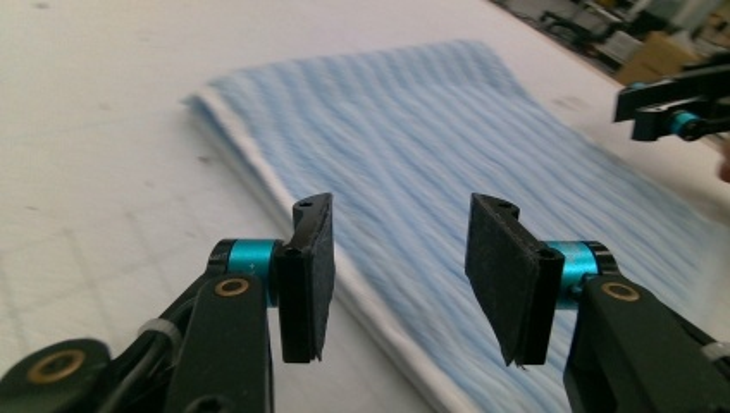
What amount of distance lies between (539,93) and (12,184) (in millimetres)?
391

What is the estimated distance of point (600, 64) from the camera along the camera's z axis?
9.419 ft

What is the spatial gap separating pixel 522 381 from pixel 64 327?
0.534 feet

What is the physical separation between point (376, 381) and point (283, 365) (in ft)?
0.109

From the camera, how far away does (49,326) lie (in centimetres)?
11.3

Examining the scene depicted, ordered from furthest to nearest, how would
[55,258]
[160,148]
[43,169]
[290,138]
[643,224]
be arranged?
[643,224], [290,138], [160,148], [43,169], [55,258]

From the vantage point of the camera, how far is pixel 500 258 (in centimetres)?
8.3

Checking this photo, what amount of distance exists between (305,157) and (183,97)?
0.075 meters

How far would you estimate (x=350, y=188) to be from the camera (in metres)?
0.193

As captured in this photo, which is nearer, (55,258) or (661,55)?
(55,258)

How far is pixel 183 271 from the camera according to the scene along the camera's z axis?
0.450ft

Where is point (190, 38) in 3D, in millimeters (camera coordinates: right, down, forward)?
(-115, -110, 243)

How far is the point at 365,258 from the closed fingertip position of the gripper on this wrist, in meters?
0.056

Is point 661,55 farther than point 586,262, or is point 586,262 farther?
point 661,55

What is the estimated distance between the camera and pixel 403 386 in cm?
13.4

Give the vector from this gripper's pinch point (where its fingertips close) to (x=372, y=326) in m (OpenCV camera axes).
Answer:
(-0.007, 0.039, 0.031)

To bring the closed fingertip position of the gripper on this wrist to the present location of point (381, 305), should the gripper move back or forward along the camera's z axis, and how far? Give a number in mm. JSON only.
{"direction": "forward", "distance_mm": 39}

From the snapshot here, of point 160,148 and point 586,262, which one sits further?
point 160,148

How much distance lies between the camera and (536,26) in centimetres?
311.3

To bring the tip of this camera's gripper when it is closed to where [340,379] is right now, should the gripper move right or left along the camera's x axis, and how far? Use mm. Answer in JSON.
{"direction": "left", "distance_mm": 18}

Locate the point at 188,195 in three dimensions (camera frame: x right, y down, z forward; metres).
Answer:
(-0.076, -0.005, 0.160)

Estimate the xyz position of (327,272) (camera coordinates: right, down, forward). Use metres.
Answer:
(-0.009, 0.016, 0.090)

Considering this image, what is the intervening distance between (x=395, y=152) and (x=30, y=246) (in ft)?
0.566

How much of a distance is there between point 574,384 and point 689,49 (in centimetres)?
322.8

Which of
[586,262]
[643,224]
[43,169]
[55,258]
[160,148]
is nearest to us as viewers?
[586,262]

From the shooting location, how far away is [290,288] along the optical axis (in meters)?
0.074

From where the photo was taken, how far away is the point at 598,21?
10.179ft
